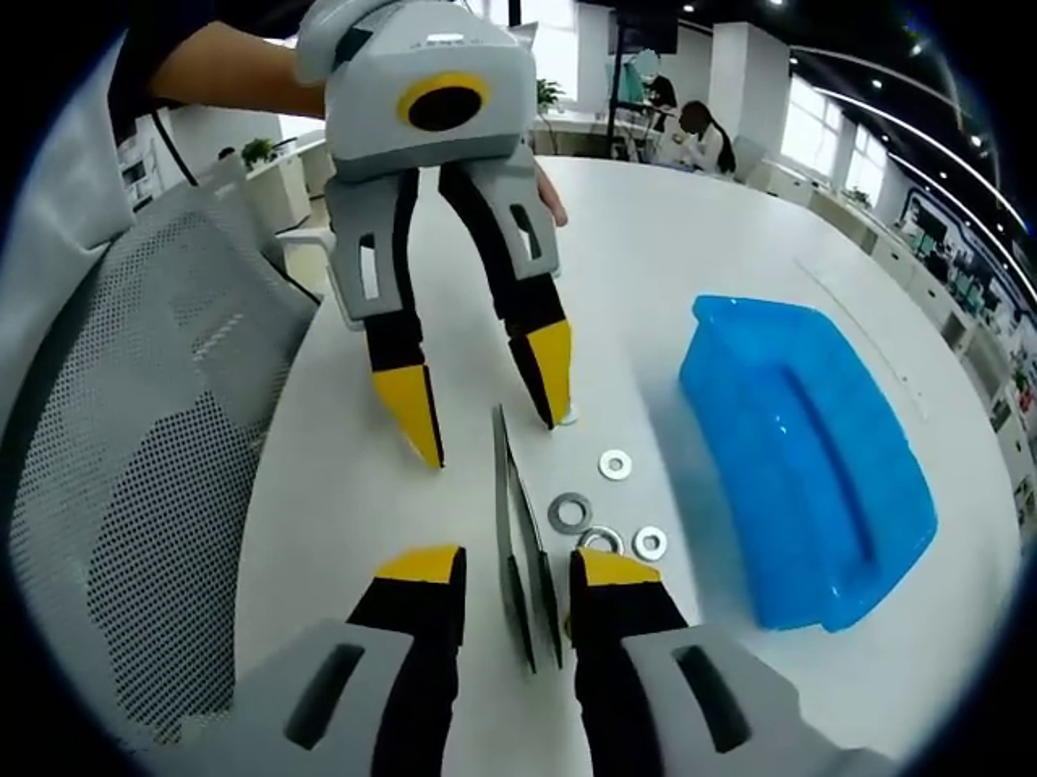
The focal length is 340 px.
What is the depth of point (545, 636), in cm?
10.6
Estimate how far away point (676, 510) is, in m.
0.14
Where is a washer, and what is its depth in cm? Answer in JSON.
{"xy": [571, 497], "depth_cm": 14.3}
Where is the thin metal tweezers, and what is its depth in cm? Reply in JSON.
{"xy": [506, 465], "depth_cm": 15.4}
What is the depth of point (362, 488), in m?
0.14
